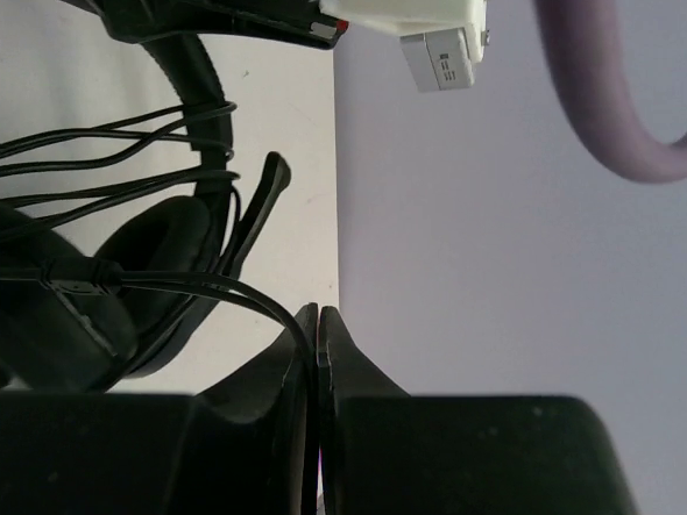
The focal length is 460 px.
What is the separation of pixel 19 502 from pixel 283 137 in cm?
50.9

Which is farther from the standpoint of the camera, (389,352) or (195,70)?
(389,352)

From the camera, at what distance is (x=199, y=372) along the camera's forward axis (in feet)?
1.447

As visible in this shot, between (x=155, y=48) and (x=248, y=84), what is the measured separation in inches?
9.53

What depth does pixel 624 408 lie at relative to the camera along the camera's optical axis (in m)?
0.516

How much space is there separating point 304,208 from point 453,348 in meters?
0.268

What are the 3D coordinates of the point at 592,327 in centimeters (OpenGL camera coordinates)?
(28.1, -7.9, -51.4)

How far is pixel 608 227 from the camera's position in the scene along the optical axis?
1.591ft

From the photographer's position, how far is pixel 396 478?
0.101ft

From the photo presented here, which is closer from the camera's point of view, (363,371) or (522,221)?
(363,371)

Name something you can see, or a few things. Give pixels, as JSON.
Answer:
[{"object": "thin cord", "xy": [205, 279]}]

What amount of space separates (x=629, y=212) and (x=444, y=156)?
0.679 ft

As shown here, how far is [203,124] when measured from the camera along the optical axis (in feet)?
0.815

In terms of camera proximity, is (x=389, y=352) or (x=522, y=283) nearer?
(x=522, y=283)

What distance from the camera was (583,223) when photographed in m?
0.496

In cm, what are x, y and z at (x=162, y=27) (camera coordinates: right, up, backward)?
(-8.2, 10.4, -20.3)

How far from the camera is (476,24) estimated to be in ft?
0.529

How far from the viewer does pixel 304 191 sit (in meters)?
0.558
